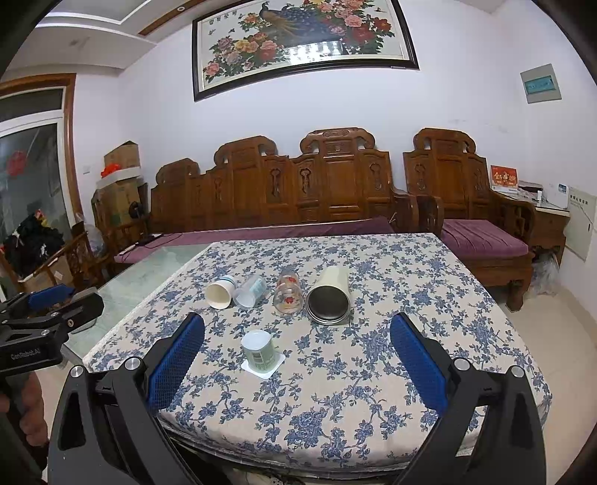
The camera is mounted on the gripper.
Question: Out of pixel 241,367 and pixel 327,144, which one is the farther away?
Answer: pixel 327,144

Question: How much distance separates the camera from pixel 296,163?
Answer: 1.54 m

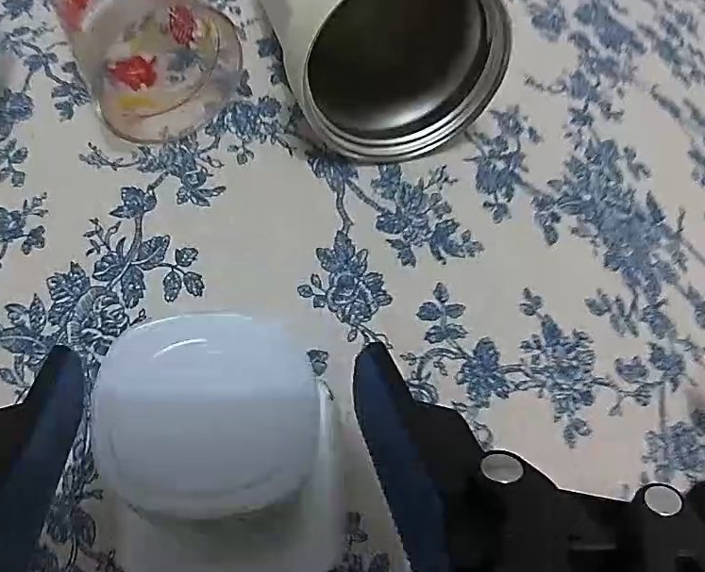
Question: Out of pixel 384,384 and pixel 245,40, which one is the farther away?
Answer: pixel 245,40

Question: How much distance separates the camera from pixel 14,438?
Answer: 0.08 m

